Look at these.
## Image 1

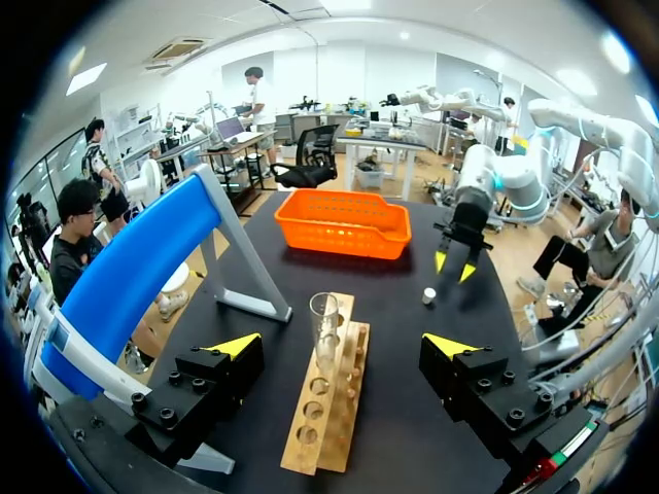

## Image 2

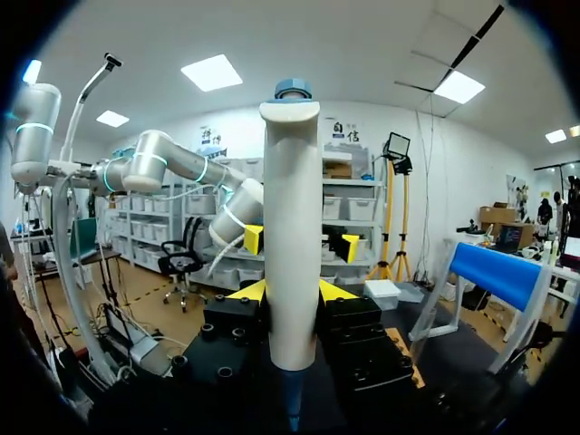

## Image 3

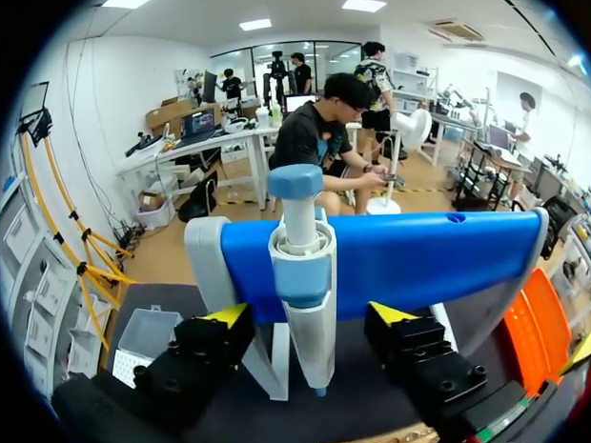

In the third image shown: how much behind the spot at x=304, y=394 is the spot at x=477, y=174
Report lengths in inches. 40.7 inches
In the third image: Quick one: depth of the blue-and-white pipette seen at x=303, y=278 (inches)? 2.5 inches
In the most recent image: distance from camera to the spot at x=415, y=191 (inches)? 76.2 inches
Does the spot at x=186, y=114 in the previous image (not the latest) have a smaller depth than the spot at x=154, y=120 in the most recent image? no
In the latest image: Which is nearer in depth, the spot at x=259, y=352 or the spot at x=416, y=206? the spot at x=259, y=352
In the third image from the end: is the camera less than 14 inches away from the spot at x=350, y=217 no
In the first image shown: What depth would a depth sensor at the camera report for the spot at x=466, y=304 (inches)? 15.4 inches
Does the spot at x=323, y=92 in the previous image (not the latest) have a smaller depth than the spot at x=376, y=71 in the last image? no
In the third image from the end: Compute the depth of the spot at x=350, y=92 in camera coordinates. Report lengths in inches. 149.5 inches
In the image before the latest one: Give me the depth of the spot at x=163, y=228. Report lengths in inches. 85.2 inches
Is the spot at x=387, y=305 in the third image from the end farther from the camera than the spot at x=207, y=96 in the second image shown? no
